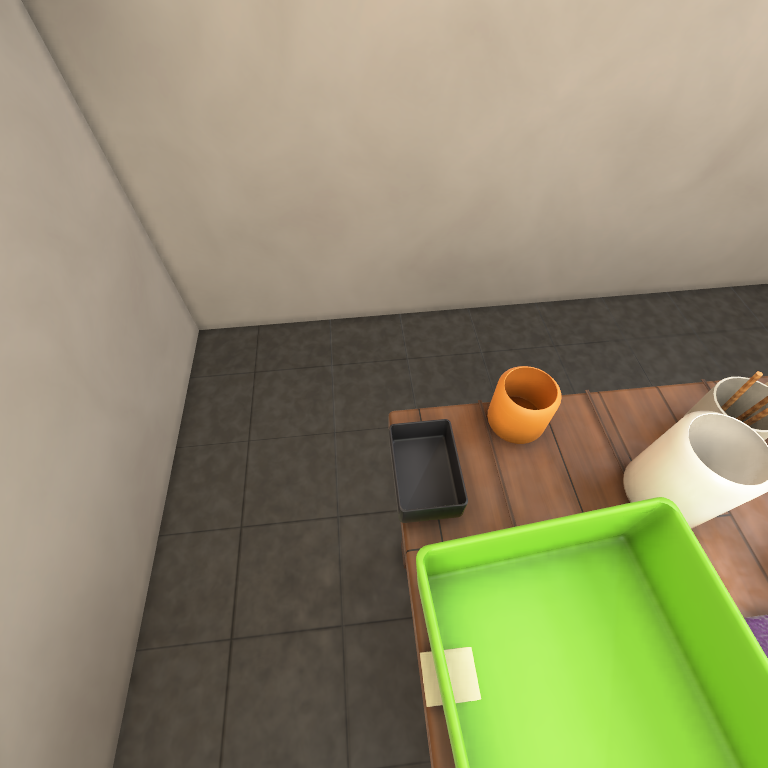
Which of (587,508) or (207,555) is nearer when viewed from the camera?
(587,508)

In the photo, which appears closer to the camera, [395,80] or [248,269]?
[395,80]

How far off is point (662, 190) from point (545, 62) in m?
0.667

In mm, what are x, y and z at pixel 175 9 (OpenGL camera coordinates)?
(-472, 848, -963)

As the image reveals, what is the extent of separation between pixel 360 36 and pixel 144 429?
1.210 metres

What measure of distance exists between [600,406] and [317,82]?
106.0cm

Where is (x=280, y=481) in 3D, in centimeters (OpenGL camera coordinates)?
(-34.1, -32.1, -140.0)

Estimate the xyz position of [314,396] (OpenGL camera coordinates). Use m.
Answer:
(-0.260, -0.047, -1.591)

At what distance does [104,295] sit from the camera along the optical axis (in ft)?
3.721

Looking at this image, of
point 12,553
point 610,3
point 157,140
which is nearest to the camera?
point 12,553

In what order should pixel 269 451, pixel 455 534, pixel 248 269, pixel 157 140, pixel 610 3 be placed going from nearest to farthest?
1. pixel 455 534
2. pixel 610 3
3. pixel 157 140
4. pixel 269 451
5. pixel 248 269

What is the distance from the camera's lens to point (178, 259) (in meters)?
1.498

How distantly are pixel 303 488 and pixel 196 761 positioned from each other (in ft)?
2.274

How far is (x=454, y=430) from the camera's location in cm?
66.4

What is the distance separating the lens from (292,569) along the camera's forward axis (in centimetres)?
124.3

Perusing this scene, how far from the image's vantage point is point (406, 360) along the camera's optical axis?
1686 millimetres

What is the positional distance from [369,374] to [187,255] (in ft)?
2.531

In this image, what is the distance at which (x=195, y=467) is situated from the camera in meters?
1.431

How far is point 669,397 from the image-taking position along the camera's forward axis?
696 mm

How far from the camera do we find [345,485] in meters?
1.390

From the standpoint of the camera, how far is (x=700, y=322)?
5.865ft

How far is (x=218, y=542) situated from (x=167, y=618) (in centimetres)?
22.4

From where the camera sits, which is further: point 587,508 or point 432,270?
point 432,270
